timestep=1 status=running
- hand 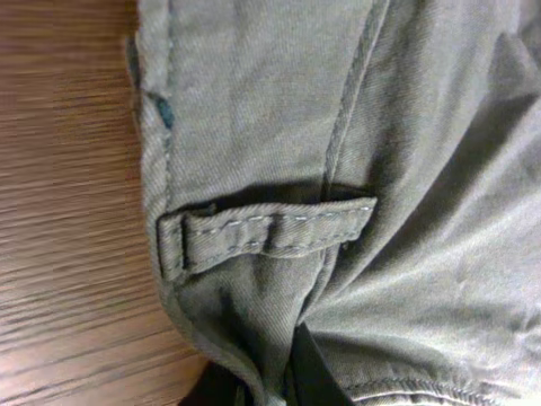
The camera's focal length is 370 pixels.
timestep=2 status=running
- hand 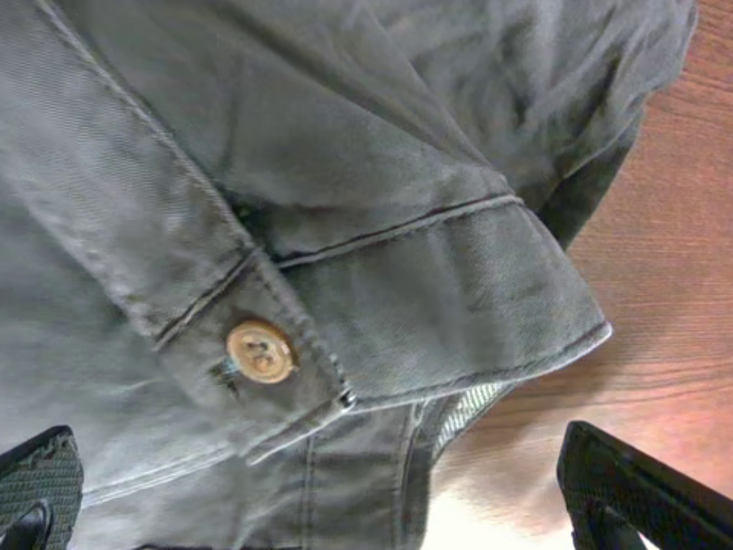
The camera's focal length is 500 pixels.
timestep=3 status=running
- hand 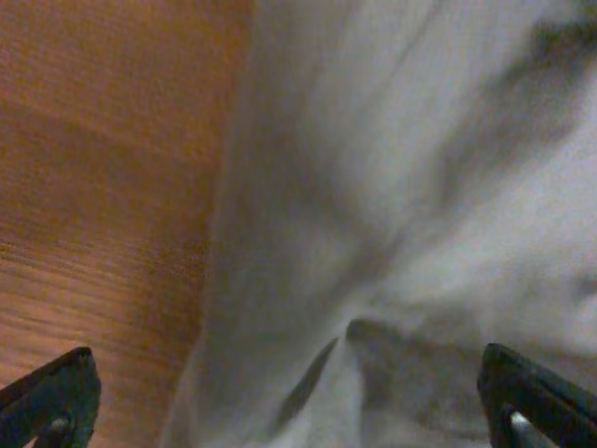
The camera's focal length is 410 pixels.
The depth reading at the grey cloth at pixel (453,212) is 16 centimetres.
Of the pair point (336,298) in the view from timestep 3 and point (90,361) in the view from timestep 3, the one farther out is point (336,298) in the view from timestep 3.
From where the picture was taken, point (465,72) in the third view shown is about 16 centimetres away.
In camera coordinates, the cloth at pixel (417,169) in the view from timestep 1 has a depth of 11 centimetres.
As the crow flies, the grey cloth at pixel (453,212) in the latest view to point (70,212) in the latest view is 14 centimetres.
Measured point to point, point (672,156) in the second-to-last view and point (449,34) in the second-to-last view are 17 centimetres apart.
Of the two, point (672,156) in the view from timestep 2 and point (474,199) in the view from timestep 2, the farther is point (672,156) in the view from timestep 2.
